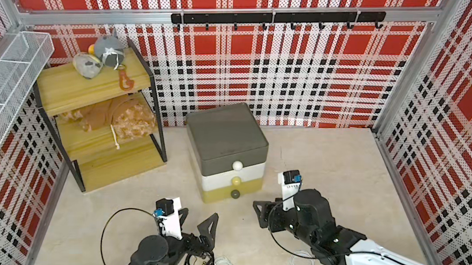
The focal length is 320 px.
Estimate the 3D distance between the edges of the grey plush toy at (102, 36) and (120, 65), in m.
0.089
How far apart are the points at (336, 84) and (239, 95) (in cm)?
34.4
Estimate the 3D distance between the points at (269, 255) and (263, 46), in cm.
64.1
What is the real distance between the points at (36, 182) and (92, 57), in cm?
45.5
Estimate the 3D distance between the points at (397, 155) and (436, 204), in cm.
25.2
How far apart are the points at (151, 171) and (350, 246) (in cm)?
70.5
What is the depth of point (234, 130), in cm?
94.3
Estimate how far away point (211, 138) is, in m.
0.926
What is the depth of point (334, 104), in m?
1.214
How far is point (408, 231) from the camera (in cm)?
98.1
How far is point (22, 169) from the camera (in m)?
0.946
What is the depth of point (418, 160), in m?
1.056
